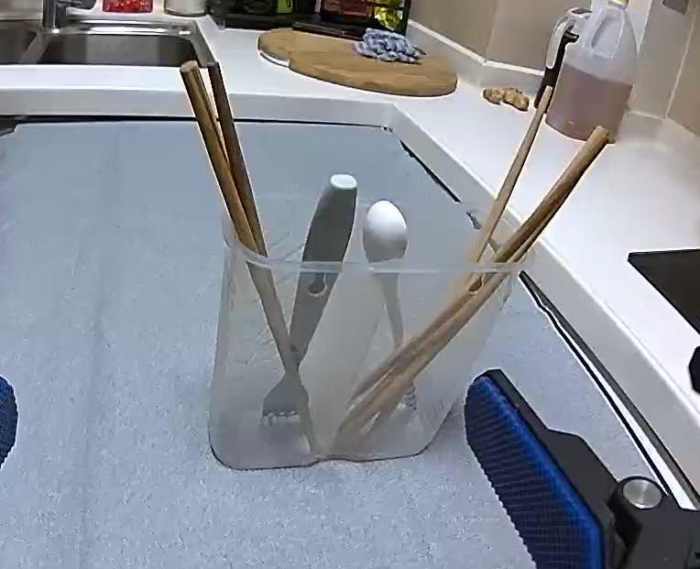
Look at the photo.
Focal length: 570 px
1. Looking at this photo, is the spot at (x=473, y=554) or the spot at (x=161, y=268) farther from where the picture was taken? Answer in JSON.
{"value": "spot at (x=161, y=268)"}
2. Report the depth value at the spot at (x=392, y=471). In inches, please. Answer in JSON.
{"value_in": 13.4}
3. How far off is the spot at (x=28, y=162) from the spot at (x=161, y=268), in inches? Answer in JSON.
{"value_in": 9.4}
